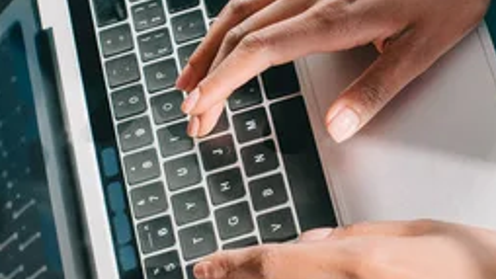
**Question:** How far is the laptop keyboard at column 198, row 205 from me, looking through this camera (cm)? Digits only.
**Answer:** 72.1

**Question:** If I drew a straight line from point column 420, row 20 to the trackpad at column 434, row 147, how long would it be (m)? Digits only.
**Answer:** 0.066

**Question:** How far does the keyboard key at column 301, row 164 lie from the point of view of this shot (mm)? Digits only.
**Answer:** 722

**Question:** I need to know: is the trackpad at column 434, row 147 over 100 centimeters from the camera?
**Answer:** Nope.

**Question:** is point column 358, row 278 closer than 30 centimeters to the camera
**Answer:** Nope.

